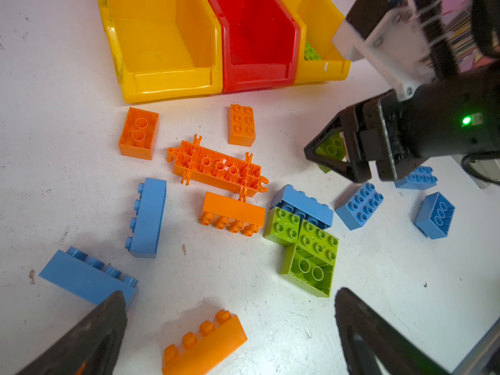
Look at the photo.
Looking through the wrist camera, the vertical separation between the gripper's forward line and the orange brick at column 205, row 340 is 3.3in down.
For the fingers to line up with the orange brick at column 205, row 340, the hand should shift 0.6in to the left.
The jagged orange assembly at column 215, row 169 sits 6.1in from the gripper's fingertips.
